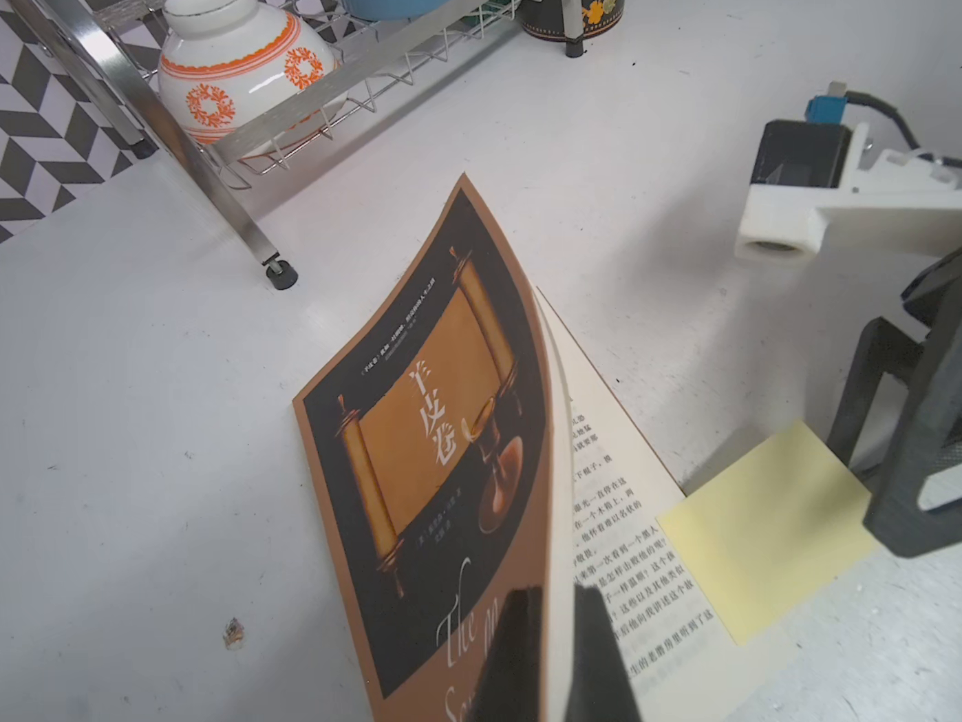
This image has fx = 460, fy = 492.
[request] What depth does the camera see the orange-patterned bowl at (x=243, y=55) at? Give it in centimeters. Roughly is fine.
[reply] 27
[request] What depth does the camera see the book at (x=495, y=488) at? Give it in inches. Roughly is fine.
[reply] 6
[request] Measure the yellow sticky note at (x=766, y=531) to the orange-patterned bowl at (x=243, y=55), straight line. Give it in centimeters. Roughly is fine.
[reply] 35
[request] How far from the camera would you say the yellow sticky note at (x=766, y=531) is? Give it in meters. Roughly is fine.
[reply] 0.20
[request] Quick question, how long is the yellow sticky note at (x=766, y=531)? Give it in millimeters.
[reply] 81
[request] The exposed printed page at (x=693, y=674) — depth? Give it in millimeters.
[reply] 175
